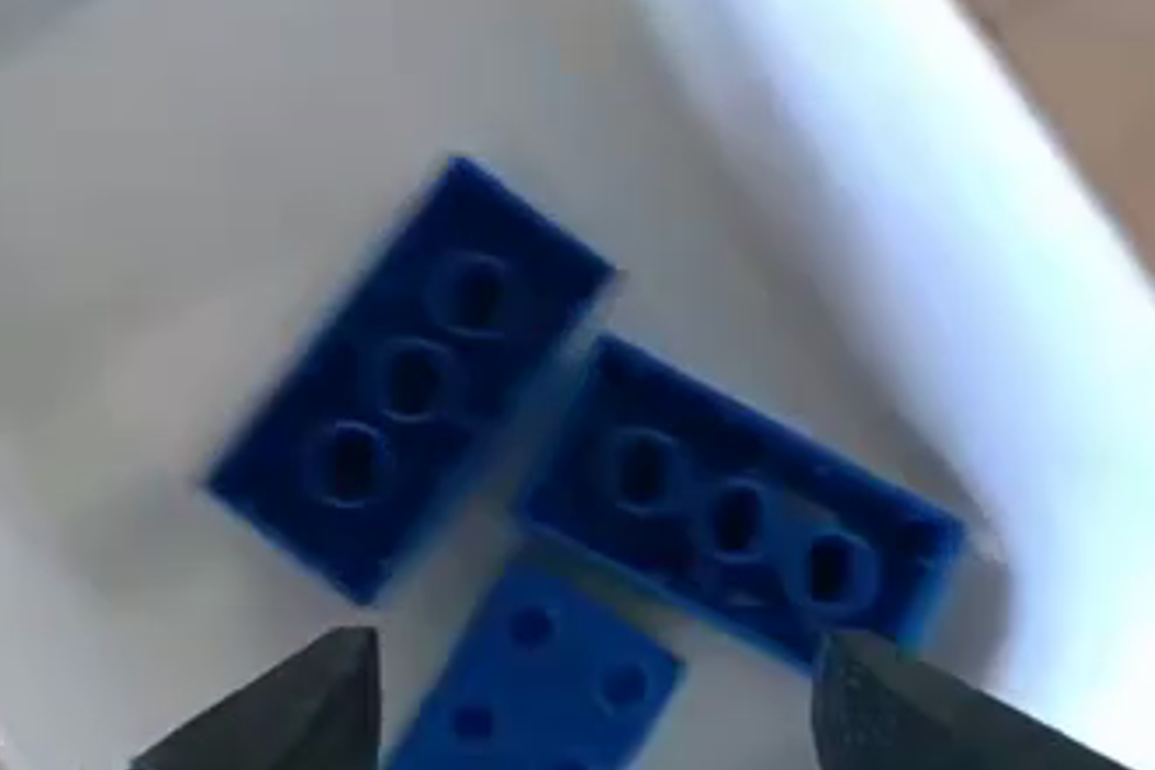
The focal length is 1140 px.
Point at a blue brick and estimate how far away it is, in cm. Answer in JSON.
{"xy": [687, 491], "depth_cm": 17.4}
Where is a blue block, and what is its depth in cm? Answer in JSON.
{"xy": [351, 460], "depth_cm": 17.1}
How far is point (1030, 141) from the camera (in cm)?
12.1
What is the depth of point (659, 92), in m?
0.197
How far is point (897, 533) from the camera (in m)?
0.173
